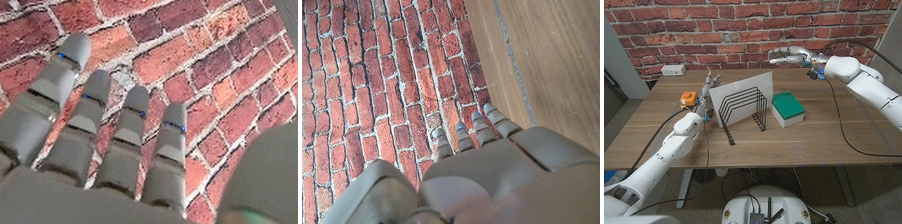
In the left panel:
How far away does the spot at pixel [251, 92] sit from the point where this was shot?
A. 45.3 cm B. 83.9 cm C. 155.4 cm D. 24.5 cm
B
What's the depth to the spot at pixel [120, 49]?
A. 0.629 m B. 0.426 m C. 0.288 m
A
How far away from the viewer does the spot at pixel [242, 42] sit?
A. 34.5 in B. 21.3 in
A
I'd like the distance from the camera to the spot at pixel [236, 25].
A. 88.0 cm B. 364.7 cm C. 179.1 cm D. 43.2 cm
A
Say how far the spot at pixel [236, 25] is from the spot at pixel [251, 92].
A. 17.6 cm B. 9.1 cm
A
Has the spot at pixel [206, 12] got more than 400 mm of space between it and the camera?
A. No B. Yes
B
